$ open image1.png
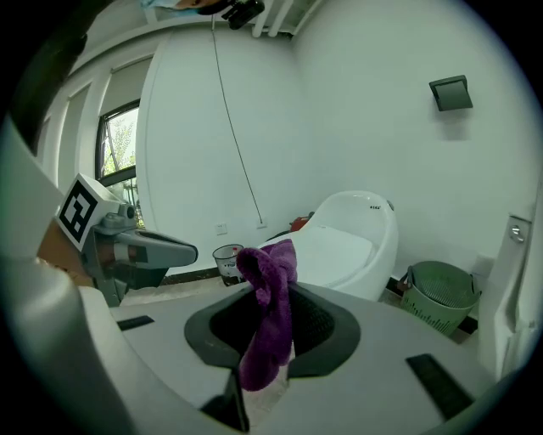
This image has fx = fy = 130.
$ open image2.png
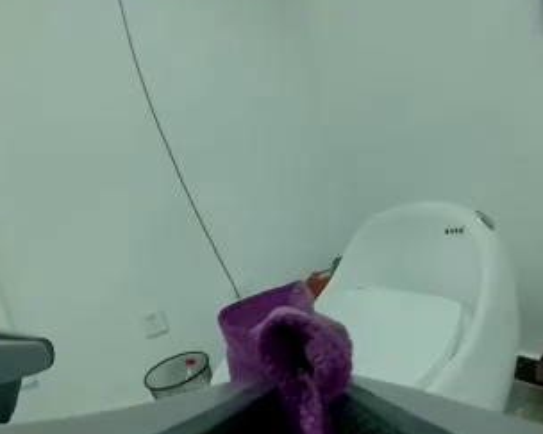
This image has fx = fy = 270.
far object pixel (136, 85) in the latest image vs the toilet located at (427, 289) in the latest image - pixel (136, 85) in the latest image
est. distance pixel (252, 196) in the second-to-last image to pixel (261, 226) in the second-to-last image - 26.3 cm
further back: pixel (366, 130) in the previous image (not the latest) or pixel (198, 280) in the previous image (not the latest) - pixel (198, 280) in the previous image (not the latest)
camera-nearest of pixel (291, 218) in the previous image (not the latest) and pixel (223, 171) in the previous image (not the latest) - pixel (223, 171) in the previous image (not the latest)
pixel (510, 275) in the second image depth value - 37.9 cm
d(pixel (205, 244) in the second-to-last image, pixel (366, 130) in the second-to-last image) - 142.8 cm
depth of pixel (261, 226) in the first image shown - 108.7 cm
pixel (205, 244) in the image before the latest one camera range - 95.5 cm
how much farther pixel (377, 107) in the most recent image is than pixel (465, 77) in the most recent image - 33.1 cm
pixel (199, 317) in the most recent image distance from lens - 98.9 cm
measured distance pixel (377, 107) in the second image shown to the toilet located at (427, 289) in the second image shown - 74.2 cm
